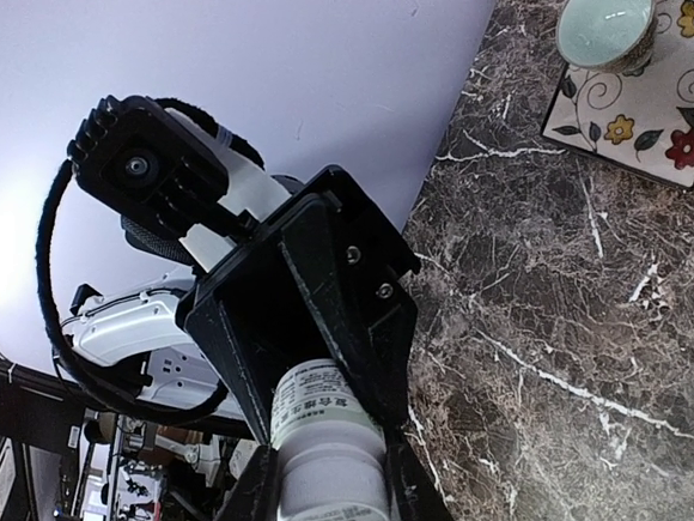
camera distance difference the surface at column 600, row 102 vs the surface at column 139, row 125 (inches):
9
camera proximity the surface at column 583, row 121 vs the surface at column 61, row 86:
surface at column 583, row 121
estimated depth of the surface at column 157, row 252 (inches):
10
lens-to-surface at column 536, row 462 distance (inches):
13
distance between the surface at column 536, row 462 and the surface at column 61, row 86 (inches):
31
d(the surface at column 583, row 121, the surface at column 600, row 102) (inches):
1
camera depth of the surface at column 601, row 1 (inches):
12
